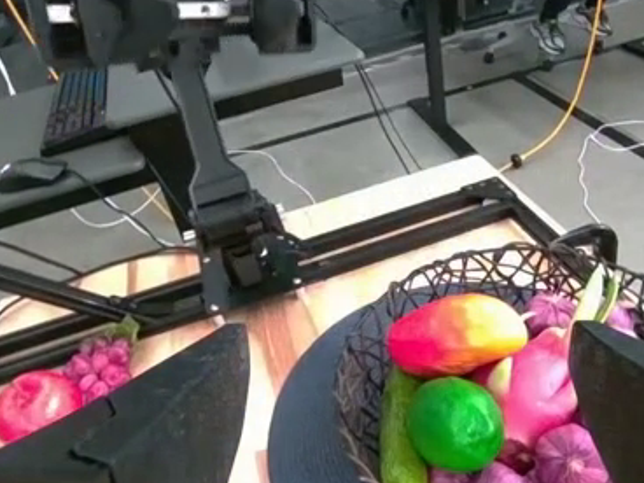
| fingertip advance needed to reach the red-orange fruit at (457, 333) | 30 cm. |
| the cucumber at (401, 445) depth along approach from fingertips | 25 cm. |
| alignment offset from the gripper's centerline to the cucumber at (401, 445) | 2 cm to the right, then 24 cm down. |
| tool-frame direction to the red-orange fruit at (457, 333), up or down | Down. |
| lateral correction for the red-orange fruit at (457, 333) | Right. |
